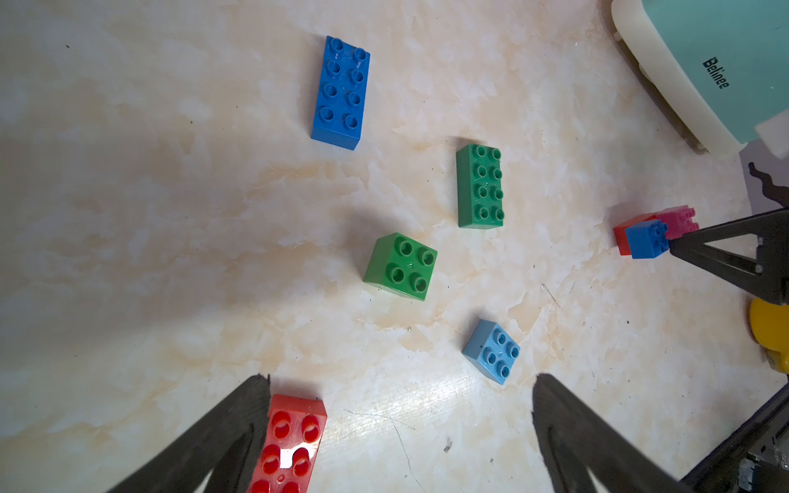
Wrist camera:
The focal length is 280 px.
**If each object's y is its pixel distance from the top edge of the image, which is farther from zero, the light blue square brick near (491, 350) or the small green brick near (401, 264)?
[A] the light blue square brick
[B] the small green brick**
[A] the light blue square brick

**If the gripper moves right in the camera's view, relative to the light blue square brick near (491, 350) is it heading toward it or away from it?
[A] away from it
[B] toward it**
[B] toward it

